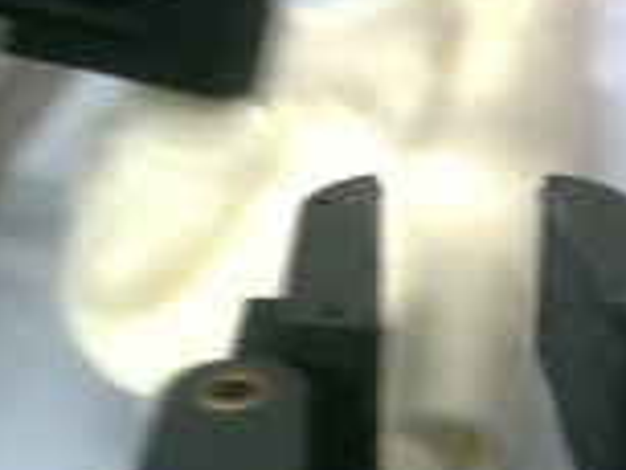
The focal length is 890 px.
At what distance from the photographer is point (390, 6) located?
0.131 metres

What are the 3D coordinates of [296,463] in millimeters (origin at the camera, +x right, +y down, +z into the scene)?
(-1, 16, 62)

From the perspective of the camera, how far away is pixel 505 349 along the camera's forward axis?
9.6 cm

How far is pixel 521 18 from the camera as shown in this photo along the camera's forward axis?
12.5 centimetres

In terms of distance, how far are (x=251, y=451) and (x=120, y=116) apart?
8.7cm

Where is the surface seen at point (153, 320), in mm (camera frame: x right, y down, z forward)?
(-20, 11, 116)

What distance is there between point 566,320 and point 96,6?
0.081m

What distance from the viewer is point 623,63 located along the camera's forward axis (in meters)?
0.158

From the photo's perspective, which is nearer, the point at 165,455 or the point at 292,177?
the point at 165,455

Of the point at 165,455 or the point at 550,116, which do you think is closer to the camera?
the point at 165,455

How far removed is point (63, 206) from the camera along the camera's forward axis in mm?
192

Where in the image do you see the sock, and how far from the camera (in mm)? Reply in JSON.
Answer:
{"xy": [427, 83], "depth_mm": 125}

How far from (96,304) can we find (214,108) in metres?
0.037

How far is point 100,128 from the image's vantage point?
0.143m

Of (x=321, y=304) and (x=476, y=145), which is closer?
(x=321, y=304)

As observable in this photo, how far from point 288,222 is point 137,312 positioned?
0.075 ft

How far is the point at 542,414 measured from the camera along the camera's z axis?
0.110 metres

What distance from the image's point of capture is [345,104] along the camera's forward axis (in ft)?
0.443
